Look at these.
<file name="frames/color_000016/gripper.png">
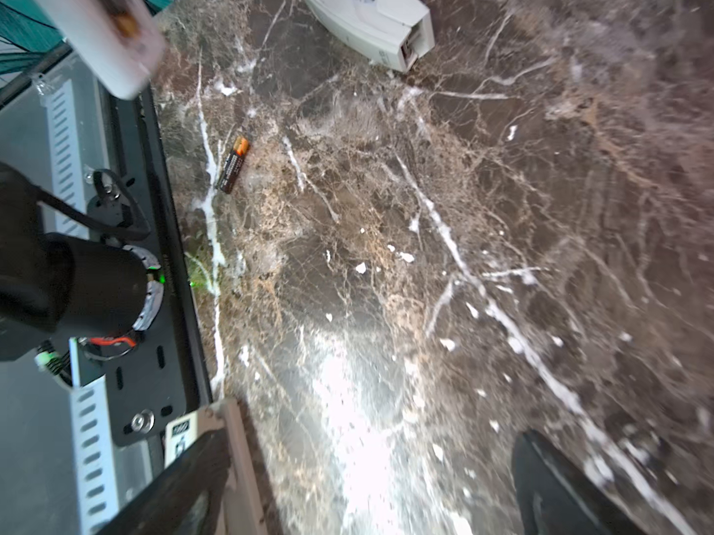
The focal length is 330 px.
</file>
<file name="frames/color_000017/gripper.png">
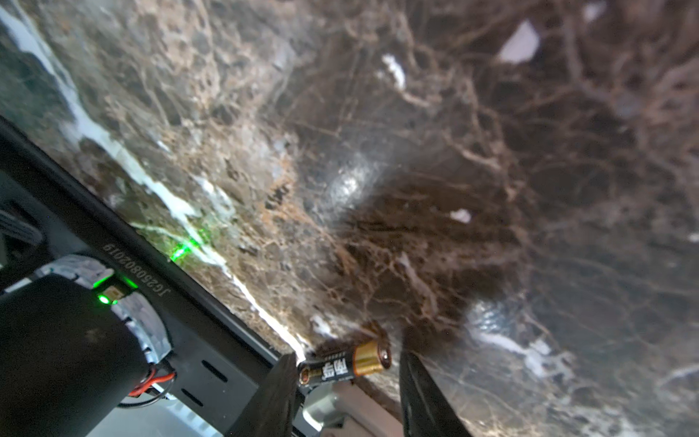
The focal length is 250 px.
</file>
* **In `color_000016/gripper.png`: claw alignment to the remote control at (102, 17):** left: 138 millimeters and up: 115 millimeters
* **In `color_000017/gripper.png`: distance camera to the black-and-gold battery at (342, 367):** 97 millimeters
